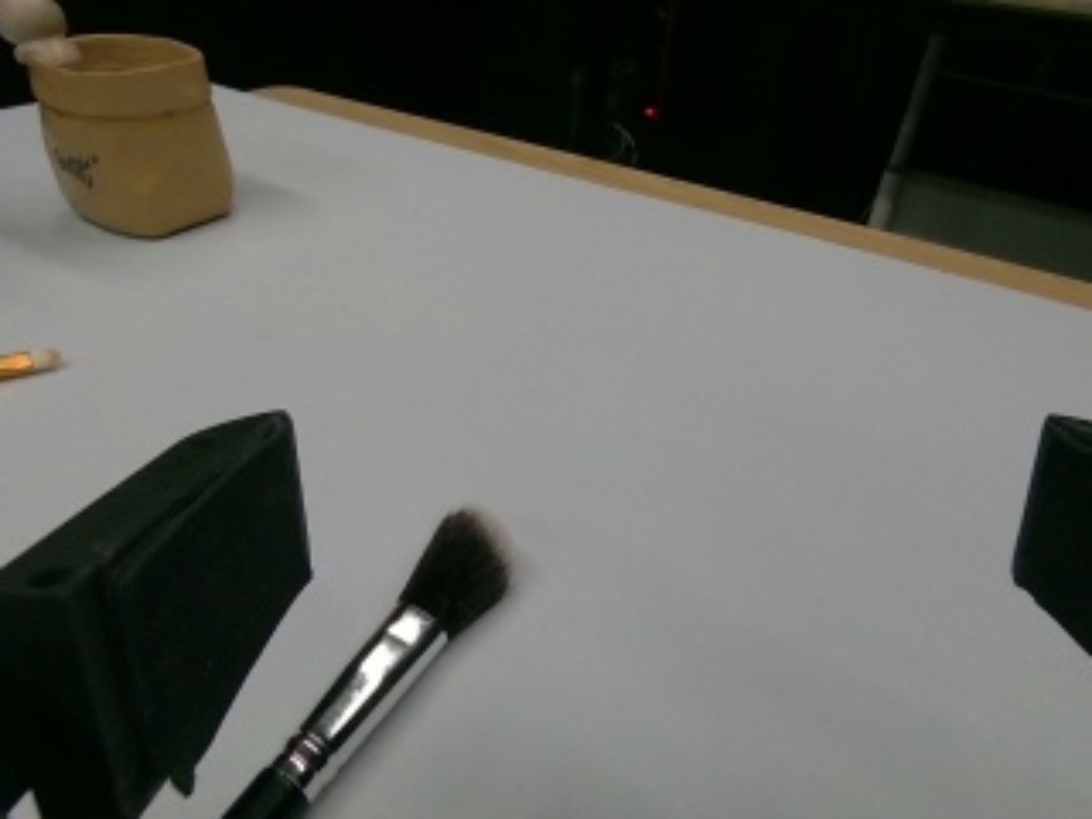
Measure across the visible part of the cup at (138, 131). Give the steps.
True span ≈ 7.8 cm
Edges: (48, 155), (212, 112)
Span in pixels = √((212 - 48)² + (155 - 112)²) = 170 px
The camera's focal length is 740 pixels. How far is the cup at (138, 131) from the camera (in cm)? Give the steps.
Depth = focal length · true span / span in pixels = 740 · 7.8 / 170 = 34.0 cm
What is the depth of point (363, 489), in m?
0.23
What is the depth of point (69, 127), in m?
0.33
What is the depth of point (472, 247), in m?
0.38
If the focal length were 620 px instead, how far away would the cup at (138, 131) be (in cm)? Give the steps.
Depth = focal length · true span / span in pixels = 620 · 7.8 / 170 = 28.4 cm
